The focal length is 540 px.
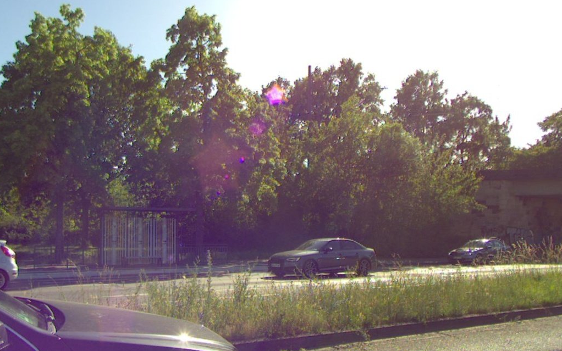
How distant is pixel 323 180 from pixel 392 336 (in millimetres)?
27474

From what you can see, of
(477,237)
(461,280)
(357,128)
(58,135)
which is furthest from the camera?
(477,237)

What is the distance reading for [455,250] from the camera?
112 feet

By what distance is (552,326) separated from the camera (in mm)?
8977

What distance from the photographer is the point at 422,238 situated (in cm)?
3854

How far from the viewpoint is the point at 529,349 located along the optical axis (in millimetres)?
7107

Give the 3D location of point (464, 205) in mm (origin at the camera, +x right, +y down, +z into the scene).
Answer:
(14039, 2365, 45069)

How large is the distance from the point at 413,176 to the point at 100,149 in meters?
22.4

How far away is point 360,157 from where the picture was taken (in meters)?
37.5

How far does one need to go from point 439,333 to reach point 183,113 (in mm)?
21168

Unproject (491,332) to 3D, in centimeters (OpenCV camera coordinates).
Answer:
(293, 215, 809)

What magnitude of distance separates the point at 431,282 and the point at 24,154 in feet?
58.5

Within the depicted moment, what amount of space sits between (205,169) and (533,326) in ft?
65.4

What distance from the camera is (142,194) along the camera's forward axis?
38338mm

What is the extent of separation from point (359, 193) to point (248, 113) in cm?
1067

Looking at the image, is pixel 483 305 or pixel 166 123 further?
pixel 166 123

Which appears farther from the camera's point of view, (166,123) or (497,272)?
(166,123)

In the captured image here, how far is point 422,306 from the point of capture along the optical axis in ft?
28.7

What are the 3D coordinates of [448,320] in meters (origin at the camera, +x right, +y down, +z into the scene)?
(2.53, 2.16, 8.72)

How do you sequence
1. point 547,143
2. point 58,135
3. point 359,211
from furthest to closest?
point 547,143 > point 359,211 > point 58,135

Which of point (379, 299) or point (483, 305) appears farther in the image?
point (483, 305)

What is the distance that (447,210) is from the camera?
148 ft

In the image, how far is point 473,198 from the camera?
45058 mm
